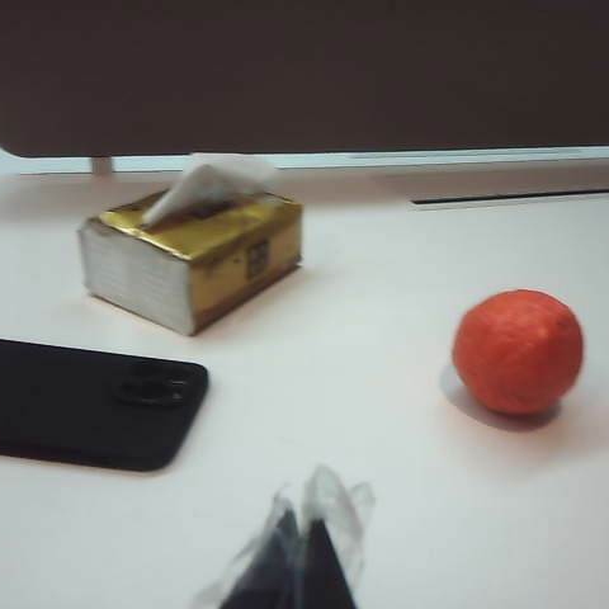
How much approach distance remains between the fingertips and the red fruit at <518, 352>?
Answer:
around 0.195 m
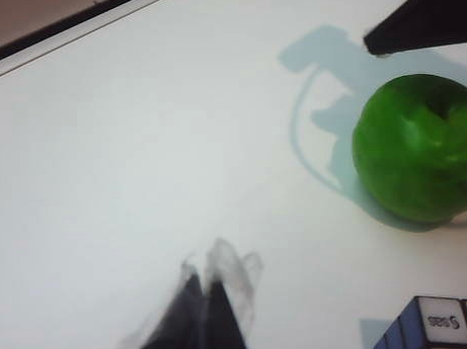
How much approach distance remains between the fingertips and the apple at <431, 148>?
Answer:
around 0.125 m
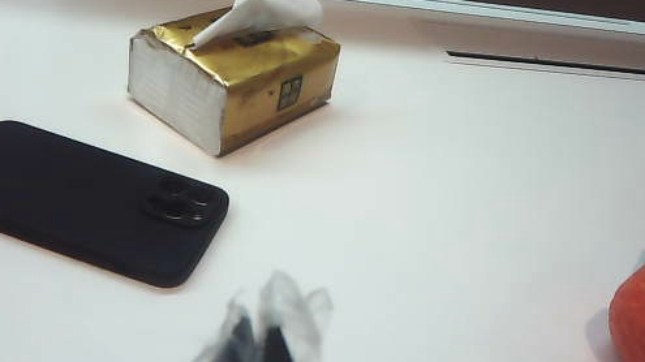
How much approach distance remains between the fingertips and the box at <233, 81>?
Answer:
around 0.283 m
